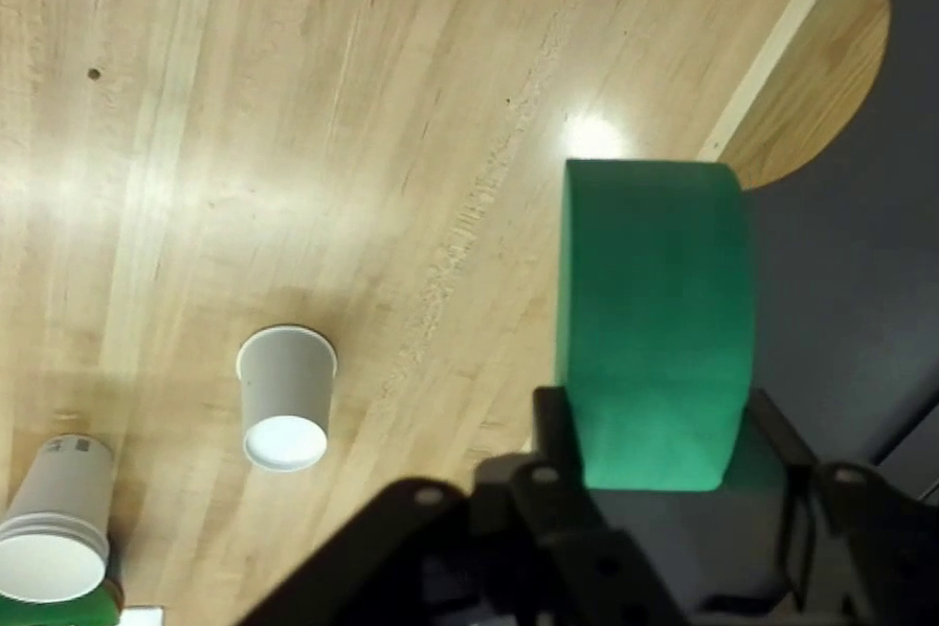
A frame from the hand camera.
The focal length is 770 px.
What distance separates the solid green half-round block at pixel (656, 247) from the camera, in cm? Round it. around 16 centimeters
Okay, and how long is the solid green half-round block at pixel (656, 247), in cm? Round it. around 7 centimeters
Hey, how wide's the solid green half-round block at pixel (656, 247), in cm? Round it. around 4 centimeters
